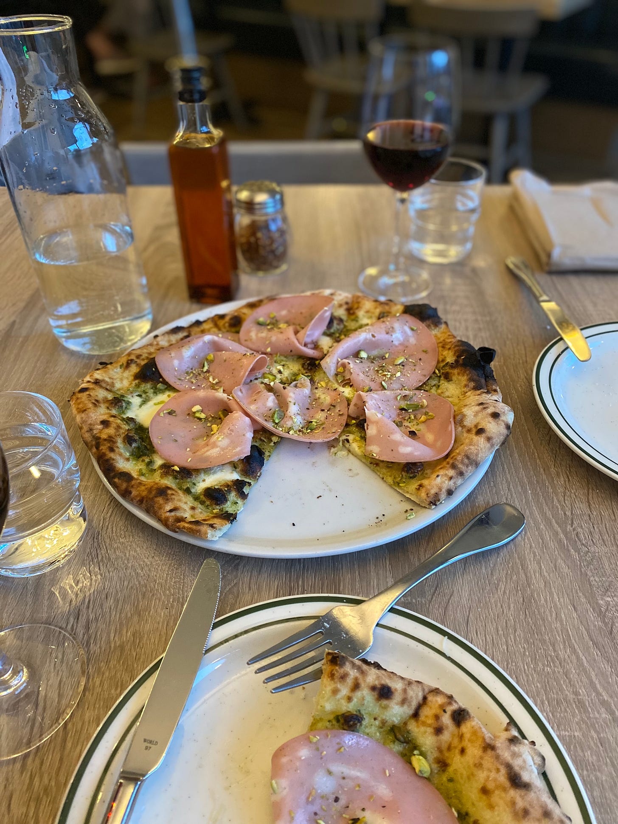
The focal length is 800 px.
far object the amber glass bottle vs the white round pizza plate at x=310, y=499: amber glass bottle
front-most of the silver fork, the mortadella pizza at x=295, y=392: silver fork
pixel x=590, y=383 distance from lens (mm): 589
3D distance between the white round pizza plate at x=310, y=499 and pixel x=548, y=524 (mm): 149
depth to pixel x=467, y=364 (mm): 566
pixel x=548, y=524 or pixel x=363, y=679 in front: pixel x=363, y=679
